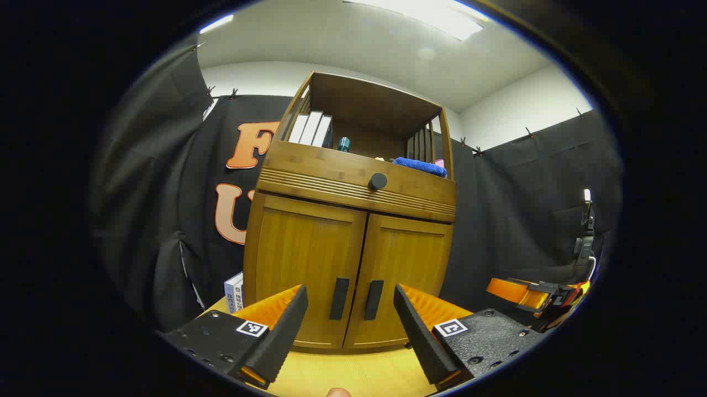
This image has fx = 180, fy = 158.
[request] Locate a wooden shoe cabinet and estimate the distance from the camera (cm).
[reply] (353,182), 41.8 cm
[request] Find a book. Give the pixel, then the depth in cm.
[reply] (235,291), 41.9 cm
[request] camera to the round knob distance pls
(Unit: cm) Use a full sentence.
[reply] The z-distance from the camera to the round knob is 39.4 cm.
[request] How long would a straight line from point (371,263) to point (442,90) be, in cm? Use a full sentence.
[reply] The vector from point (371,263) to point (442,90) has a length of 240.5 cm.
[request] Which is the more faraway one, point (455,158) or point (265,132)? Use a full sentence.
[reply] Seen from the camera, of point (455,158) and point (265,132) the further one is point (455,158).
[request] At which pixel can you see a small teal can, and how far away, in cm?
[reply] (343,144), 70.8 cm
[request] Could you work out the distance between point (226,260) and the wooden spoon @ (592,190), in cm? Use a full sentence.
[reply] I don't see any wooden spoon in this image.
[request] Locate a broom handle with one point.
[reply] The camera can't see the broom handle from here.
